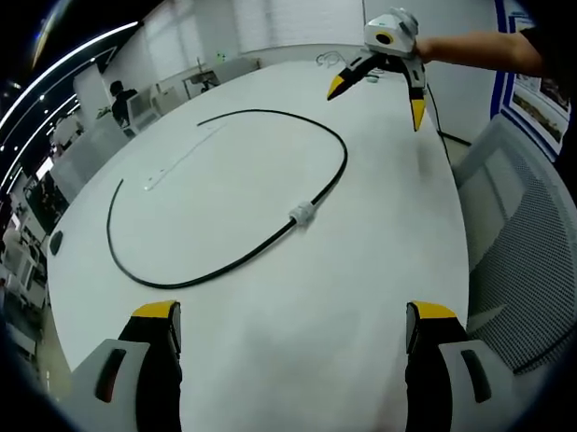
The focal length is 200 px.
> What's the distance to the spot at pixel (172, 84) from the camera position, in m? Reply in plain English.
The distance between the lens and the spot at pixel (172, 84) is 2.73 metres.
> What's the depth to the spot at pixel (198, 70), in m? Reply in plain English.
The spot at pixel (198, 70) is at a depth of 2.46 metres.
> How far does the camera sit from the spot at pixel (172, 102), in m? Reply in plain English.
The z-distance from the camera to the spot at pixel (172, 102) is 2.58 metres.
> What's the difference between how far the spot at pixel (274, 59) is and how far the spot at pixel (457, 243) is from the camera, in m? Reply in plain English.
The spot at pixel (274, 59) is farther from the camera than the spot at pixel (457, 243) by 1.87 metres.
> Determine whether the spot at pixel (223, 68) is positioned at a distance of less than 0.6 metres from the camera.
nope
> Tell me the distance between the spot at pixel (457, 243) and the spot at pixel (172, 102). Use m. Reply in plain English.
distance from the spot at pixel (457, 243) to the spot at pixel (172, 102) is roughly 3.87 metres
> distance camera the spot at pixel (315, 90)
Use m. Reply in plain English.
The spot at pixel (315, 90) has a depth from the camera of 0.66 metres.
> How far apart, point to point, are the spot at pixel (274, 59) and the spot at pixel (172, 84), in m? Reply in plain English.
The distance separating the spot at pixel (274, 59) and the spot at pixel (172, 84) is roughly 2.24 metres.
